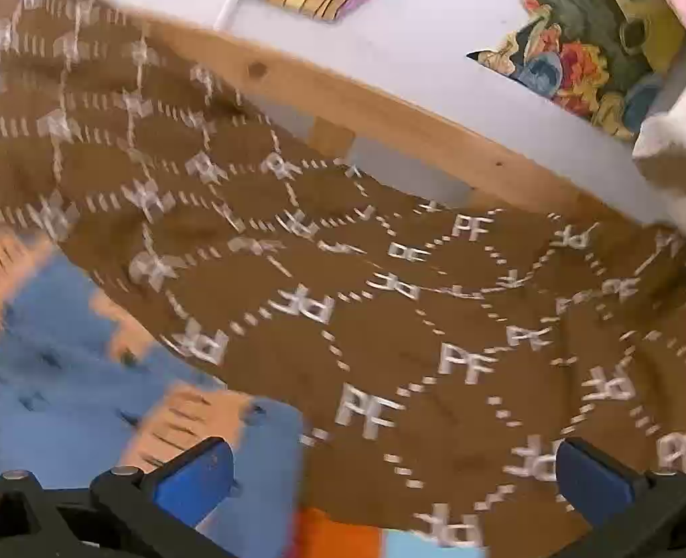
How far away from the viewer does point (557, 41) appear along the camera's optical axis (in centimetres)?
54.3

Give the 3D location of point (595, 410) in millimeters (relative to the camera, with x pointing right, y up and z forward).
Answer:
(151, -78, 266)

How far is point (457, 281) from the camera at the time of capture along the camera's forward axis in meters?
0.414

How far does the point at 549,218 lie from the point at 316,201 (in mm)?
227

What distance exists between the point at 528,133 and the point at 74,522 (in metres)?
0.622

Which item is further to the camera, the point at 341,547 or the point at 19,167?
the point at 19,167

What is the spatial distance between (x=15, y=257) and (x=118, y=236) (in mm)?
85

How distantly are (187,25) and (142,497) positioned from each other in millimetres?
587

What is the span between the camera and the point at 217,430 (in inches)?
8.02

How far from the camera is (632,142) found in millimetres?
563

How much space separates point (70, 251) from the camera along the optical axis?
30.7 cm

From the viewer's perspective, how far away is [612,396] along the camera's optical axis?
10.72 inches

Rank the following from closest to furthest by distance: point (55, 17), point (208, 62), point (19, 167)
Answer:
point (19, 167)
point (55, 17)
point (208, 62)

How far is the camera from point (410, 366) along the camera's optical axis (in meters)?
0.286

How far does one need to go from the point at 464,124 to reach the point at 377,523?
502 mm

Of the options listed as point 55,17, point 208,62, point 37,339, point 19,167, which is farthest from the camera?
point 208,62

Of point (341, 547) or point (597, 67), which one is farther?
point (597, 67)

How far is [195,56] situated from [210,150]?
0.162m

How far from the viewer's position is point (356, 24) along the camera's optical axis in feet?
1.865

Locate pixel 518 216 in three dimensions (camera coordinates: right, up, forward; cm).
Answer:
(17.0, 6.3, 46.7)

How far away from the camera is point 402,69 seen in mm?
578

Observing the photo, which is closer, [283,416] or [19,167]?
[283,416]

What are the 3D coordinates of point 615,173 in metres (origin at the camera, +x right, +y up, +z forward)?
(0.354, 0.146, 0.578)
